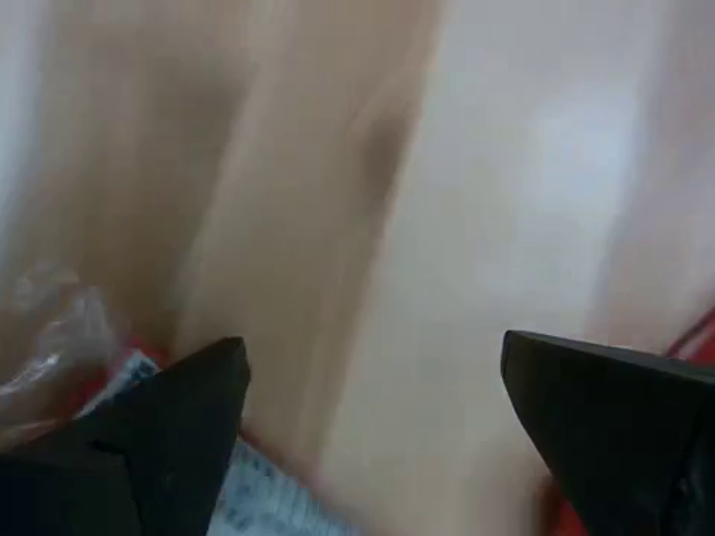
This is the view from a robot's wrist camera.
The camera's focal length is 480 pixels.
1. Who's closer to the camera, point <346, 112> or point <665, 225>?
point <346, 112>
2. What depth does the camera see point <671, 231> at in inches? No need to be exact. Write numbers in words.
six inches
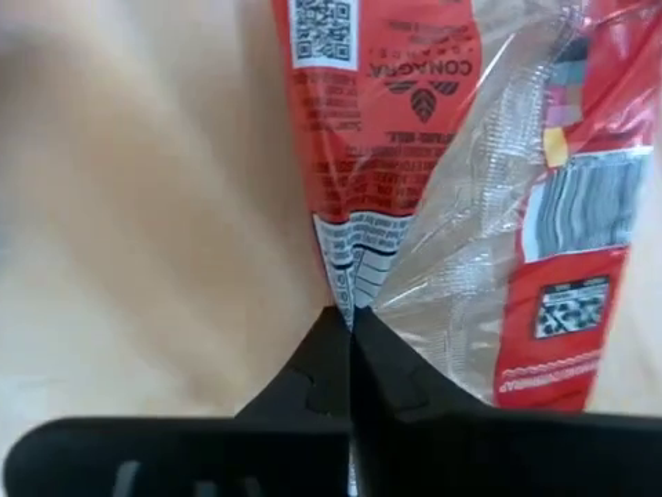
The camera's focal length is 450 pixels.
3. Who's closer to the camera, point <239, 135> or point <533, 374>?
point <239, 135>
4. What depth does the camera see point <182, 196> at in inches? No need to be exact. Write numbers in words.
four inches
